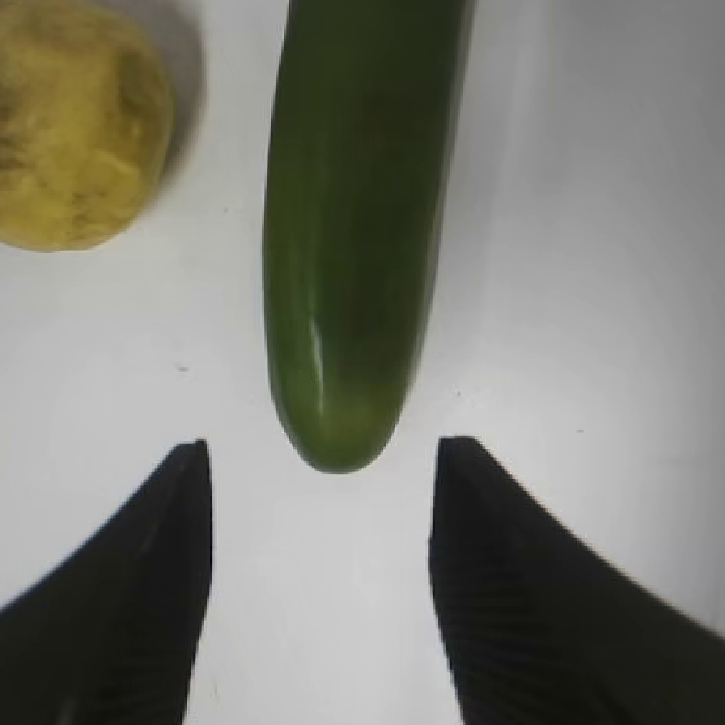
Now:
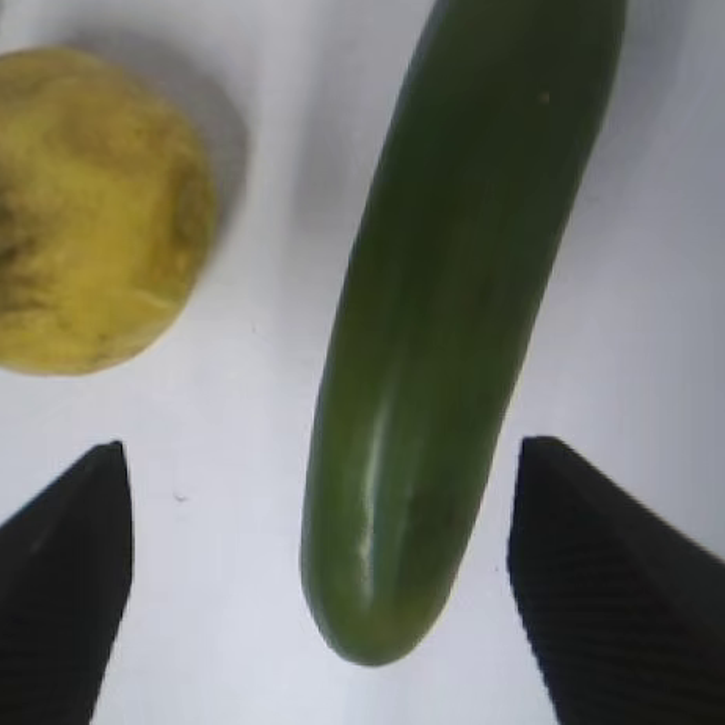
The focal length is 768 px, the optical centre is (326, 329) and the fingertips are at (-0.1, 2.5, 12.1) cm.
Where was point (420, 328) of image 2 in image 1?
[334, 150]
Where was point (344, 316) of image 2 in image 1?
[272, 156]
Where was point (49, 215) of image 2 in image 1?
[18, 88]
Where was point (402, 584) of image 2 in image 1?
[351, 383]
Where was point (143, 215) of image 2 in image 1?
[94, 85]
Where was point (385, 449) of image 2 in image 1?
[320, 260]
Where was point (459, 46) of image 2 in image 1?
out of view
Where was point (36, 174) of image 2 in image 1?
[7, 58]
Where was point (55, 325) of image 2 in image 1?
[36, 185]
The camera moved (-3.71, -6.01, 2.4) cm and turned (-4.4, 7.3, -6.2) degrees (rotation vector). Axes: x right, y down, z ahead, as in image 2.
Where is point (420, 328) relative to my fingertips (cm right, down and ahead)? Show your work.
In image 1: (334, 150)
Lens distortion: small
Without the rotation = (334, 150) rotated by (4.4, -7.3, 6.2) degrees = (258, 82)
Parallax in y = 82 − 328 = -246 px
Pixels from centre = 82 − 329 = -247 px
Depth = (focal length × move down − pixels from centre × move ahead) ÷ parallax = (768 × (-6.01) − (-247) × 2.4) ÷ (-246) = (-4615.68 − (-592.8)) ÷ (-246) = -4022.88 ÷ (-246) = 16.4 cm
Right of the camera = (x − centre x) × depth ÷ focal length = (420 − 326) × 16.4 ÷ 768 = 2.0 cm
Down from the camera = (y − centre y) × depth ÷ focal length = (328 − 329) × 16.4 ÷ 768 = 0.0 cm
From the fingertips = (right, down, depth) − fingertips = (2.0, 0.0, 16.4) − (-0.1, 2.5, 12.1) = (2.1, -2.5, 4.3) cm
Between the fingers? no
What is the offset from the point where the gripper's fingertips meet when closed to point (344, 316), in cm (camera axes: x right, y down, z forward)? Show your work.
In image 1: (272, 156)
Lens distortion: small
Without the rotation = (272, 156) rotated by (4.4, -7.3, 6.2) degrees = (193, 79)
Parallax in y = 79 − 316 = -237 px
Pixels from centre = 79 − 329 = -250 px
Depth = (focal length × move down − pixels from centre × move ahead) ÷ parallax = (768 × (-6.01) − (-250) × 2.4) ÷ (-237) = (-4615.68 − (-600)) ÷ (-237) = -4015.68 ÷ (-237) = 16.9 cm
Right of the camera = (x − centre x) × depth ÷ focal length = (344 − 326) × 16.9 ÷ 768 = 0.4 cm
Down from the camera = (y − centre y) × depth ÷ focal length = (316 − 329) × 16.9 ÷ 768 = -0.3 cm
From the fingertips = (right, down, depth) − fingertips = (0.4, -0.3, 16.9) − (-0.1, 2.5, 12.1) = (0.5, -2.8, 4.8) cm
Between the fingers? no
